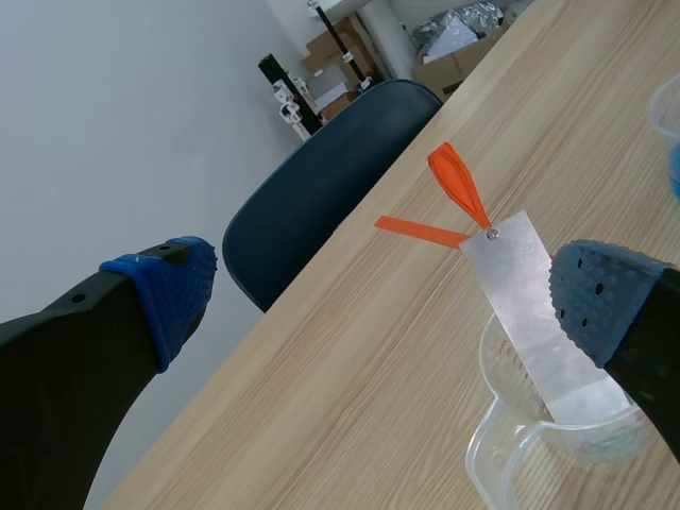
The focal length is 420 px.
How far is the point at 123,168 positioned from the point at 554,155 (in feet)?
4.174

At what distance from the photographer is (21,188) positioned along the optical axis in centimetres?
112.6

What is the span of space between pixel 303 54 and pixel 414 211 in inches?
69.79

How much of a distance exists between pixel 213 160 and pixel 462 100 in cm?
113.1

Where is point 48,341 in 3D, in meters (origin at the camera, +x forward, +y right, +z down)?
(0.063, -0.045, 0.012)

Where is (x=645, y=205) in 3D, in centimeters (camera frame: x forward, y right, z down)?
(35.0, 25.5, -4.8)

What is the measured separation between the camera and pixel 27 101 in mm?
1140

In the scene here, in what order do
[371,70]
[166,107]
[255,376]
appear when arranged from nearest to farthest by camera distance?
1. [255,376]
2. [166,107]
3. [371,70]

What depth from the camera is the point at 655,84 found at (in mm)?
434

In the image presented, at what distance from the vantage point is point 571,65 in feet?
1.777

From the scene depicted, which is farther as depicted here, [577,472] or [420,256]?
[420,256]

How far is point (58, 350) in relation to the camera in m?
0.065

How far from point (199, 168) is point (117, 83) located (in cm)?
35.7

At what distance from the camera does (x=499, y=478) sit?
22.9 centimetres

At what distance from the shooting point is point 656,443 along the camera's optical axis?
9.71 inches

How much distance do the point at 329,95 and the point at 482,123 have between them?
1.538 m

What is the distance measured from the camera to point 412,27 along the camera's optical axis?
7.267ft

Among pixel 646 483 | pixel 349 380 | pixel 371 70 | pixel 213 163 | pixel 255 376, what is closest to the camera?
pixel 646 483

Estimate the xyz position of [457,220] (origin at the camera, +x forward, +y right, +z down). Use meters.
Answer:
(0.473, 0.129, -0.048)

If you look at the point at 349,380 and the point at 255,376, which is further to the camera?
the point at 255,376

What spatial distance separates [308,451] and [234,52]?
5.629 feet

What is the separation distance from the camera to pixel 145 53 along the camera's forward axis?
139.2 centimetres

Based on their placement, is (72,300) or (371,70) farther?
(371,70)
